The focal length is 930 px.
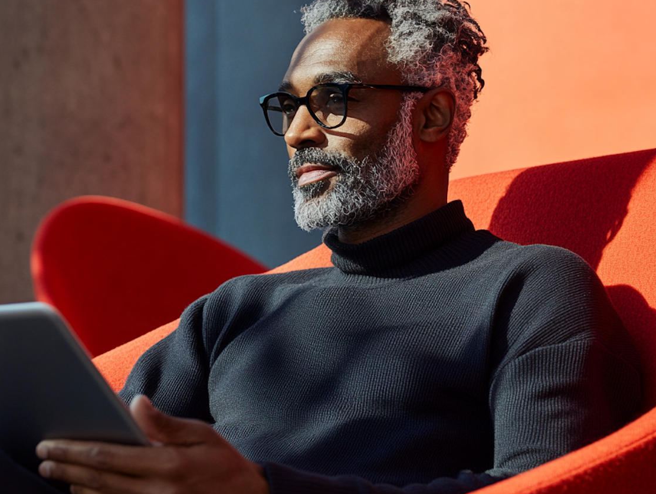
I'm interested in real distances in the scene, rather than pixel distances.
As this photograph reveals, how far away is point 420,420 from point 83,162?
105 inches

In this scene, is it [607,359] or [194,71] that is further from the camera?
[194,71]

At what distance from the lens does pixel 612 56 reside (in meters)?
2.30

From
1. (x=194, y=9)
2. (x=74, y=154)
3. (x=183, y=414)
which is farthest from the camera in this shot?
(x=194, y=9)

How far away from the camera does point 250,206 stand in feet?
17.1

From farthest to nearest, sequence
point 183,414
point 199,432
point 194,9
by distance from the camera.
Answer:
point 194,9 → point 183,414 → point 199,432

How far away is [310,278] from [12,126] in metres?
2.15

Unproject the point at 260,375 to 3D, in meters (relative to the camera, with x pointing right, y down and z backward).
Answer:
(-0.09, 0.18, -1.31)

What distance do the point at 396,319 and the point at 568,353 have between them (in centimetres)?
28

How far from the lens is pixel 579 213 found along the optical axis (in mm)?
1434

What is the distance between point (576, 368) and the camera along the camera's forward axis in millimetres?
1023

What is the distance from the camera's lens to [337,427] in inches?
45.7

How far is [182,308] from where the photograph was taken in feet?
8.33

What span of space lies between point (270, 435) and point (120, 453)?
1.44 ft

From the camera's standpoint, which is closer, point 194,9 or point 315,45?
point 315,45

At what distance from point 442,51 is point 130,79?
240 cm

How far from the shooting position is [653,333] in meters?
1.21

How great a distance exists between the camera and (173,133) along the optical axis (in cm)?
393

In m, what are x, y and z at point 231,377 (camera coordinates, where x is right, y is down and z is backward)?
(-0.14, 0.19, -1.35)

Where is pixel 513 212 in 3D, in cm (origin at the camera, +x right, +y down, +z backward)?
(31, -6, -153)

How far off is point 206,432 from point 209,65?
488cm

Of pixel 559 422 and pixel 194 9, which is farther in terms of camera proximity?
pixel 194 9

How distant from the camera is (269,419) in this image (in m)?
1.24
